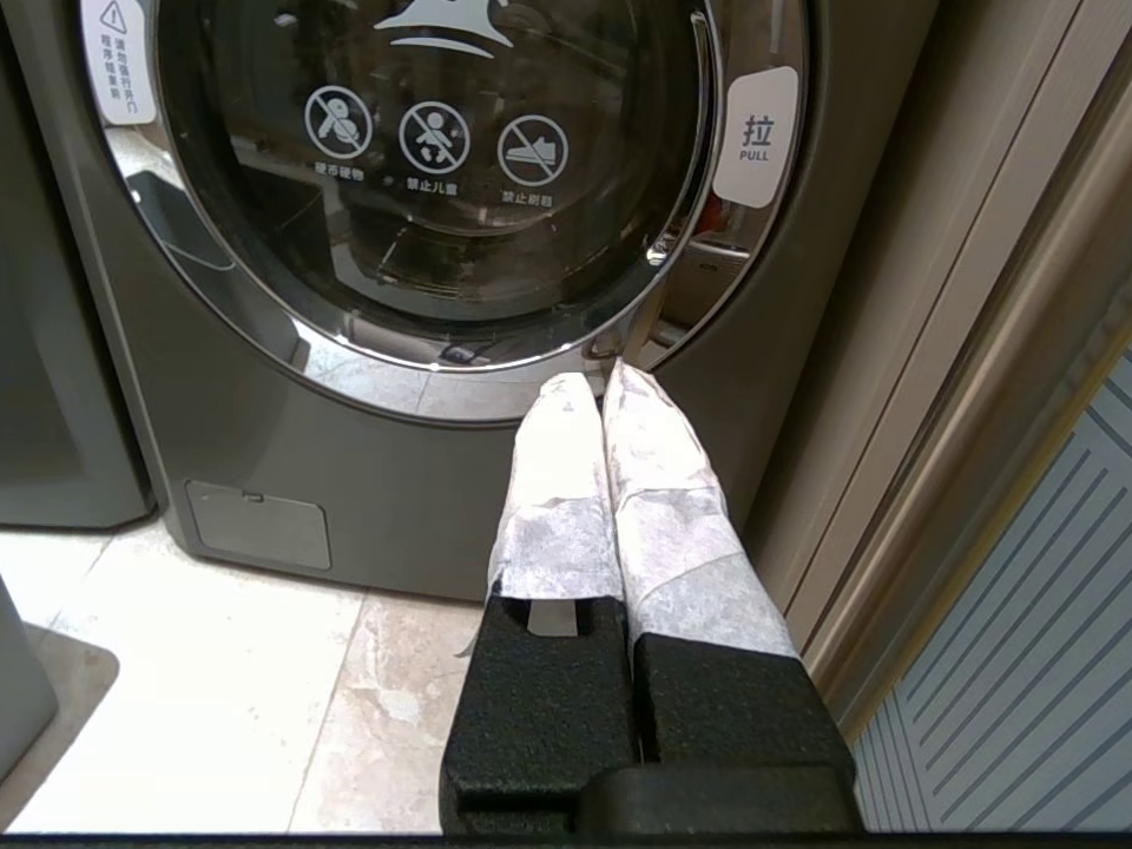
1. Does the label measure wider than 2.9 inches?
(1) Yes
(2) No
(2)
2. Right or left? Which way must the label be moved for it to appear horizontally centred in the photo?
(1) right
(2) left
(2)
